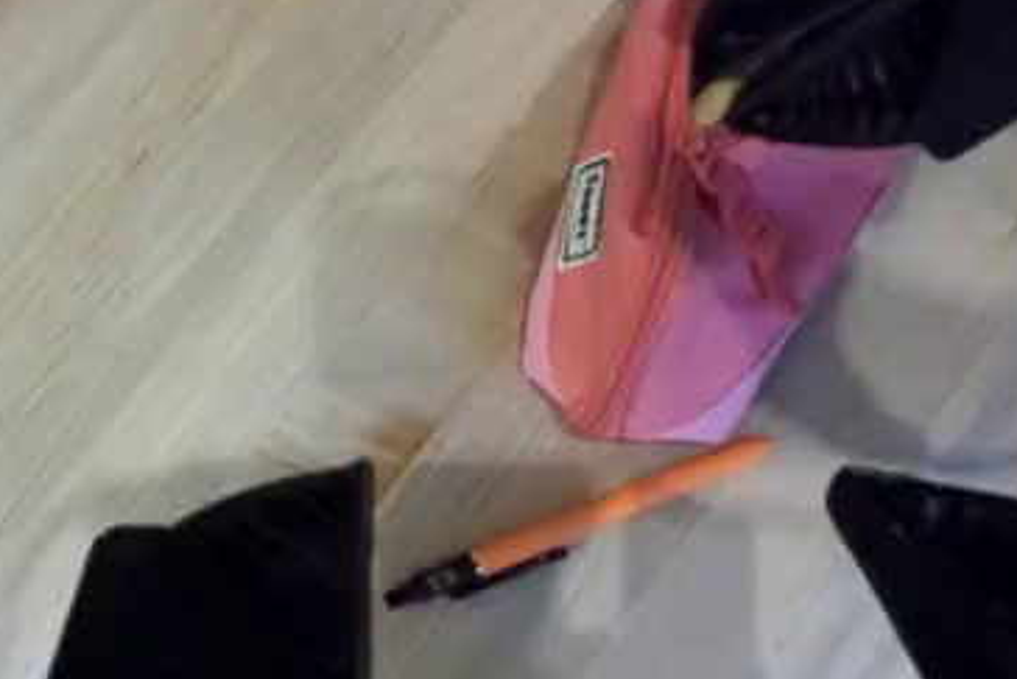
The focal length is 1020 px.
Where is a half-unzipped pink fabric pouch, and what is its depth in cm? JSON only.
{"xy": [708, 222], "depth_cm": 28.6}
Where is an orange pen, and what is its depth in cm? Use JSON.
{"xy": [535, 543], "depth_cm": 34.8}
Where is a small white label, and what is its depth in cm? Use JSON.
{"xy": [585, 208], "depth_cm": 33.2}
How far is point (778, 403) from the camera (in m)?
0.365
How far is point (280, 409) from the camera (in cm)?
35.9
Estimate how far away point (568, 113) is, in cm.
37.9
